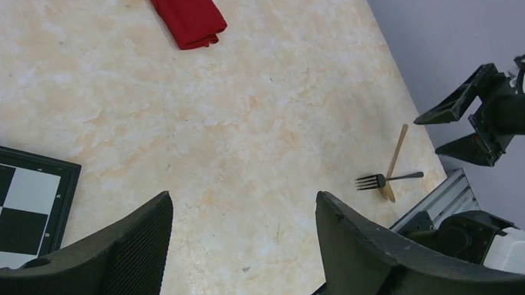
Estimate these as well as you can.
Lateral offset, tool tip to the red cloth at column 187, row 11? I need it in inches. Answer in JSON. Positive means right.
=> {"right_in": -3.1}
How far ahead of the fingertips is the red cloth, measured along the gripper's pointing direction? I need it in inches. Answer in JSON.
=> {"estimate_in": 14.1}
